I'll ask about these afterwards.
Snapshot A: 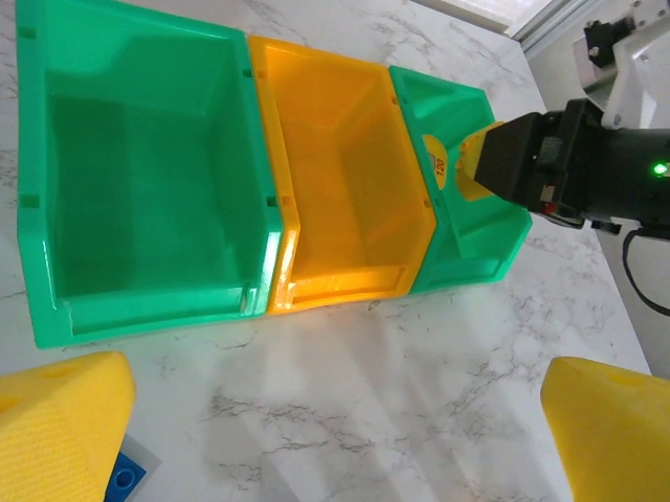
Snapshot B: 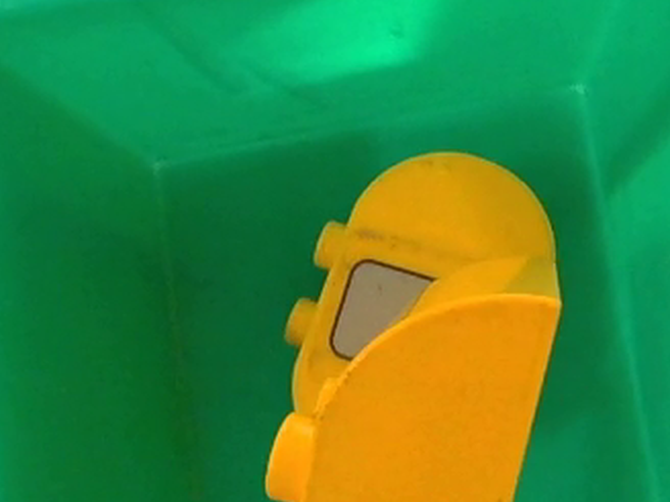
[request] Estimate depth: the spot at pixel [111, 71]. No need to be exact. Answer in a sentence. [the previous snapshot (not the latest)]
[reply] The depth of the spot at pixel [111, 71] is 10 in.
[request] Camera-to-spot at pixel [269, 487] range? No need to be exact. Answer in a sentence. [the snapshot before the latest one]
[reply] The distance from the camera to the spot at pixel [269, 487] comes out to 10 in.
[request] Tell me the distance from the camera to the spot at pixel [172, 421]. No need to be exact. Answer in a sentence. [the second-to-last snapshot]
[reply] The range from the camera to the spot at pixel [172, 421] is 9 in.
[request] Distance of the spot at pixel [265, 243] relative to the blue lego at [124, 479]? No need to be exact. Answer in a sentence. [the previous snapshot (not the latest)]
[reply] As the crow flies, the blue lego at [124, 479] to the spot at pixel [265, 243] is 6 in.
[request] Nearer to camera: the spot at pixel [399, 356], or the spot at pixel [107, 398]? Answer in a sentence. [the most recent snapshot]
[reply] Looking at the spot at pixel [399, 356] and the spot at pixel [107, 398], the camera sits closer to the spot at pixel [399, 356].
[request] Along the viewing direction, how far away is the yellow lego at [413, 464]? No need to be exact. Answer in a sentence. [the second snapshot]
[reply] Along the camera's viewing axis, the yellow lego at [413, 464] is 3 in out.
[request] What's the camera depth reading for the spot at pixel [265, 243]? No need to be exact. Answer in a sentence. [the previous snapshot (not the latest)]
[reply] The distance between the lens and the spot at pixel [265, 243] is 9 in.
